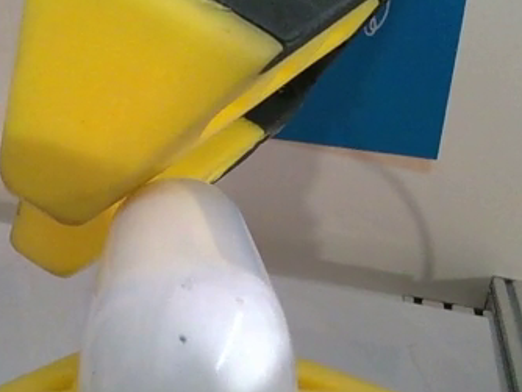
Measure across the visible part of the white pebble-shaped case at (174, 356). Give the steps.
Real size ≈ 2.2 cm
Endpoints: (80, 356), (294, 356)
Apparent size = 294 - 80 = 214 px
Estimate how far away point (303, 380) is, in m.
0.077
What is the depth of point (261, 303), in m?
0.065
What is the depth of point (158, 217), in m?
0.082
